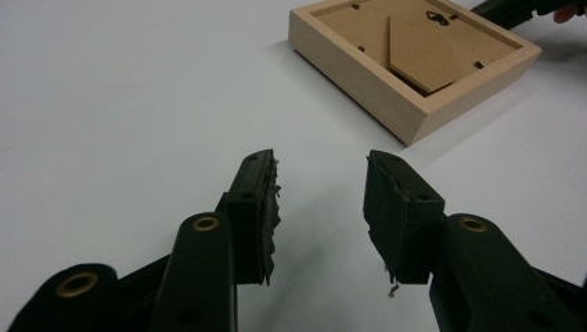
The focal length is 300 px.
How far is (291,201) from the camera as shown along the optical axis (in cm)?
14.9

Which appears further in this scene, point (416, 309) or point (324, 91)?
point (324, 91)

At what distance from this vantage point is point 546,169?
0.568ft

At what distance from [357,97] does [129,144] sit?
0.136 meters

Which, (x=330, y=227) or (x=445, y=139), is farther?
(x=445, y=139)

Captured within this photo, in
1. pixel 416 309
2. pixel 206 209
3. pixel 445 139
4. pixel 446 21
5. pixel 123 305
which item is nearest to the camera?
pixel 123 305

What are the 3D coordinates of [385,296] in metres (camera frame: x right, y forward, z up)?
(0.038, 0.125, -0.054)

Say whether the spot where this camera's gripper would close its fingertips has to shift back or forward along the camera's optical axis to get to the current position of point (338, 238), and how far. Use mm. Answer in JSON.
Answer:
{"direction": "forward", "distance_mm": 28}

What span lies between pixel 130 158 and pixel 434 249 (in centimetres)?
15.0

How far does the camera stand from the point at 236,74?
207 millimetres

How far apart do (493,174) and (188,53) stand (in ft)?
0.703

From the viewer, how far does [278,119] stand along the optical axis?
7.23 inches

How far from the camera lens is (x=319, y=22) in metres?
0.195

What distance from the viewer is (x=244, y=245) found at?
7.7cm

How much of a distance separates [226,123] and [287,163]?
46mm

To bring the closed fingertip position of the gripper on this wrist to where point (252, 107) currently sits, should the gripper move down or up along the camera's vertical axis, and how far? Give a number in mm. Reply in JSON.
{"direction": "up", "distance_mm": 39}

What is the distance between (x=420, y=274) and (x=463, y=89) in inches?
4.95

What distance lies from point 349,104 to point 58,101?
0.180m

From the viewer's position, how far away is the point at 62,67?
0.201 meters

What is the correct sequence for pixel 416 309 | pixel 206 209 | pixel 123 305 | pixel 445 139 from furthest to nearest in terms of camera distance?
1. pixel 445 139
2. pixel 206 209
3. pixel 416 309
4. pixel 123 305

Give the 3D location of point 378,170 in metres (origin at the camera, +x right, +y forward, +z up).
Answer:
(0.026, 0.092, -0.001)

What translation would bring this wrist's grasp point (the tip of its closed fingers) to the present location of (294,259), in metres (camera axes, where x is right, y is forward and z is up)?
(-0.010, 0.020, -0.039)

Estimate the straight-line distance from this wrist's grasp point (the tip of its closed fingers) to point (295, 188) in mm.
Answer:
44

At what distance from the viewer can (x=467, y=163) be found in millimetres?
172

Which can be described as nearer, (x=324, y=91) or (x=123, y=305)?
(x=123, y=305)

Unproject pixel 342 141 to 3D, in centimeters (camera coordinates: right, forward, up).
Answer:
(2.9, 17.6, 1.4)

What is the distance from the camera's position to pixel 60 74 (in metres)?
0.197
